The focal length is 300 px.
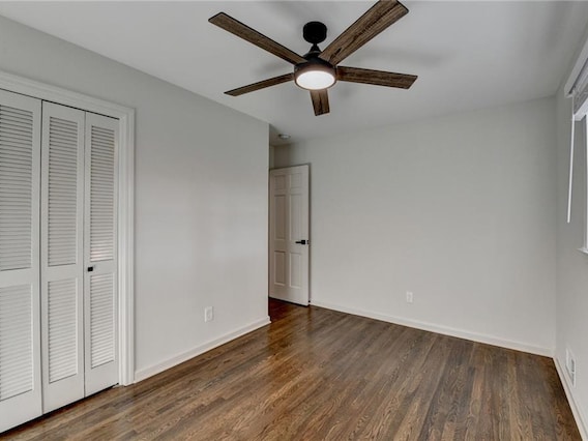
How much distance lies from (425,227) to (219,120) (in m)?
2.49

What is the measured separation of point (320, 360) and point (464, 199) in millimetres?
2193

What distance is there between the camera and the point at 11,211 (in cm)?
186

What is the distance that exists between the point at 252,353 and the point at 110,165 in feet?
6.52

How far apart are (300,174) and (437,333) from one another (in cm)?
264

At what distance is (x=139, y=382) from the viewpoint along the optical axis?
2385mm

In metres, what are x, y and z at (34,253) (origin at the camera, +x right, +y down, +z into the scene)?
(-1.60, 0.20, 1.95)

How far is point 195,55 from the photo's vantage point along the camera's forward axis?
217 cm

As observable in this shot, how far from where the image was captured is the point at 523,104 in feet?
9.11

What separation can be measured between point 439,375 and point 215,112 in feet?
10.1

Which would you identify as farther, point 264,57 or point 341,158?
point 341,158

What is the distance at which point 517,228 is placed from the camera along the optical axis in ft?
9.26

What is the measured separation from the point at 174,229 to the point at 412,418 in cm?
229

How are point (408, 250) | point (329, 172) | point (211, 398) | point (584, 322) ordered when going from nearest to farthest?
point (584, 322) → point (211, 398) → point (408, 250) → point (329, 172)

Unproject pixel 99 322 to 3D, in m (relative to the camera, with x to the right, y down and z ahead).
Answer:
(-1.39, 0.73, 2.24)

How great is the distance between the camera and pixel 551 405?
1968 millimetres

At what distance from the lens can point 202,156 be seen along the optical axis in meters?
2.88

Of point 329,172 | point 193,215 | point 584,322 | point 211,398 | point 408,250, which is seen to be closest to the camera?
point 584,322

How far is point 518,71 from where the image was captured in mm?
2232

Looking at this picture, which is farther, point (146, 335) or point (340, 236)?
point (340, 236)

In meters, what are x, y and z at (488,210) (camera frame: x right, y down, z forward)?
(1.98, -0.10, 2.97)

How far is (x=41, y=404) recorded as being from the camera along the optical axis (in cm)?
198
